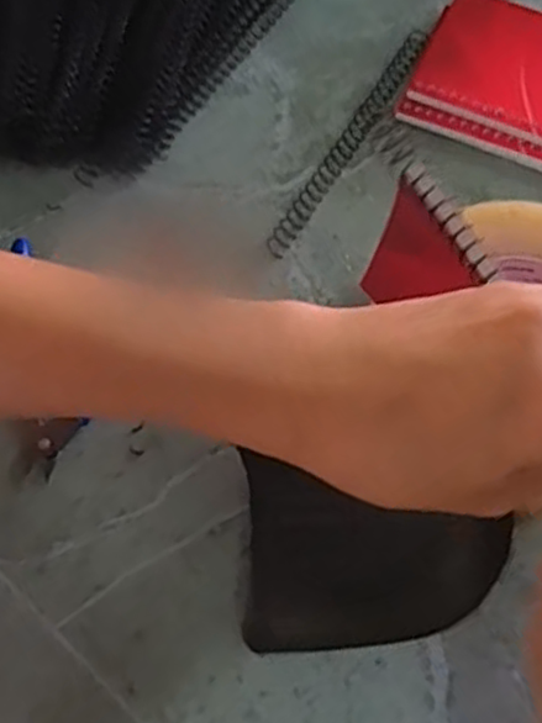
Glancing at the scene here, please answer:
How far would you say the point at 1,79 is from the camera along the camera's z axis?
40.4 cm

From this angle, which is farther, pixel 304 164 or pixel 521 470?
pixel 304 164

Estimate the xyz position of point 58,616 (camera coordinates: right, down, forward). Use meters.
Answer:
(-0.093, 0.112, 0.373)

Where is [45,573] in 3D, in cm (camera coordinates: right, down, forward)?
(-10.1, 9.4, 37.9)

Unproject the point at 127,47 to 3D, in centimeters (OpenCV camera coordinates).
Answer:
(-7.8, -17.3, 45.0)

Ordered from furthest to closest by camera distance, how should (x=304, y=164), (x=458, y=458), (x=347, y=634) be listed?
(x=304, y=164), (x=347, y=634), (x=458, y=458)

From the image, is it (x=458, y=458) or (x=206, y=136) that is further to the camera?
(x=206, y=136)

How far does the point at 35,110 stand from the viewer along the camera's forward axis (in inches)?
16.08

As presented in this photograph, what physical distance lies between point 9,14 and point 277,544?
30.2 centimetres

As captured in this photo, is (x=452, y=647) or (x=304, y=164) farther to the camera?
(x=304, y=164)

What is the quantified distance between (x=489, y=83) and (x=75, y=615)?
335 millimetres

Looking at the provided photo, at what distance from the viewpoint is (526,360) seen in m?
0.20

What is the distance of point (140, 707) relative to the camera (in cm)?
35.7

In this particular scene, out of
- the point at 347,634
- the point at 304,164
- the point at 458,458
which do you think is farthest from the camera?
the point at 304,164

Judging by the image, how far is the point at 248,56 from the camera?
1.544 feet

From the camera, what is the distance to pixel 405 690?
1.154 feet

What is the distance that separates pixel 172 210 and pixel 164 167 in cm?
2.6

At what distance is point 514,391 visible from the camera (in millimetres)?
202

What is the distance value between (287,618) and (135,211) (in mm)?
227

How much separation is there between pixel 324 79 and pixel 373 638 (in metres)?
0.30

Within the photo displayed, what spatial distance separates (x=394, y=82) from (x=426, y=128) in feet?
0.12

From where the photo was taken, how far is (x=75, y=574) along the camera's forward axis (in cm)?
37.8

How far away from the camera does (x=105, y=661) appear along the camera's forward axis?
365 mm
